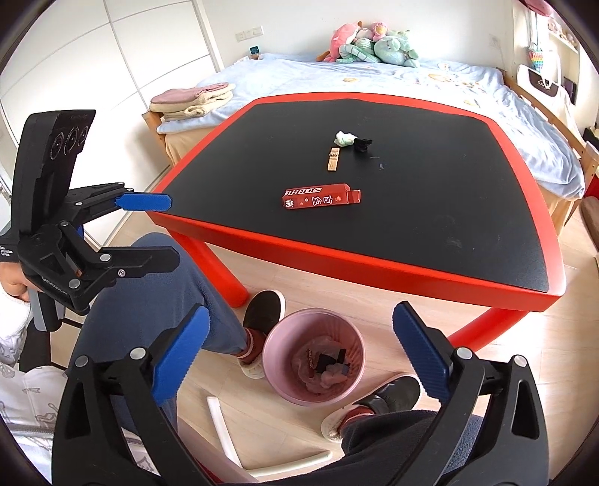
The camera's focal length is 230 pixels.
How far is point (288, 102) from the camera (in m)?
0.547
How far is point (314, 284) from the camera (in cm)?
73.7
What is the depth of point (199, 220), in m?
0.314
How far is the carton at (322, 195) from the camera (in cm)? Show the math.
Physical size ≈ 9.7 cm
Endpoints: (282, 199), (360, 192)
Size in the image = √((360 - 282)² + (199 - 192)²) = 78 px
Distance = focal length × physical size / size in the image = 230 × 9.7 / 78 = 28.6 cm
